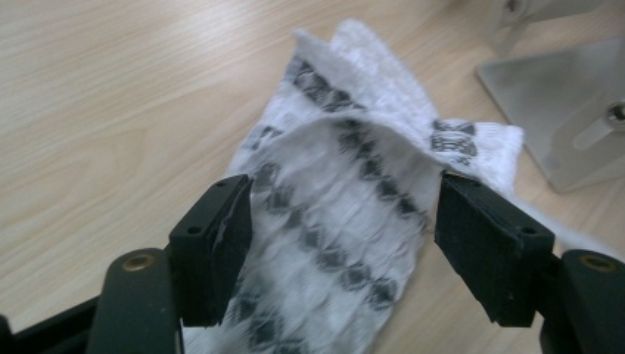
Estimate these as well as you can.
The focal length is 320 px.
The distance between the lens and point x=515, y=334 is 122 mm.
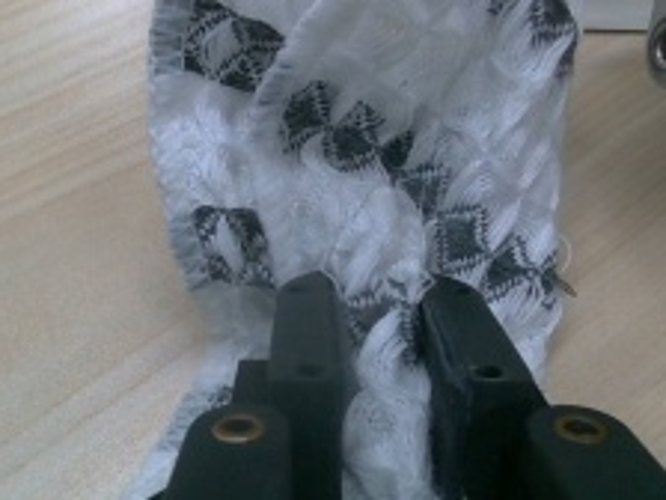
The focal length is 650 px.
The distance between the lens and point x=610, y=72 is 162 mm.
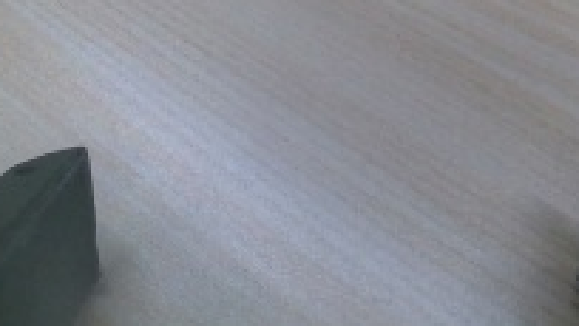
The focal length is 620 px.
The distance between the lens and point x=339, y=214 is 110 mm.
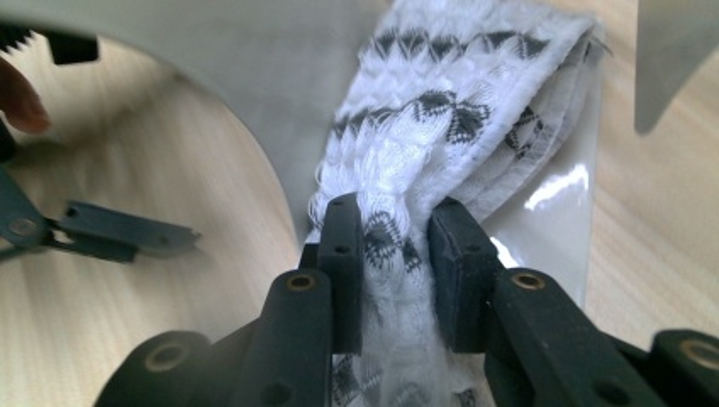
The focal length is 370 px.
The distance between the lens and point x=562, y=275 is 113 mm.
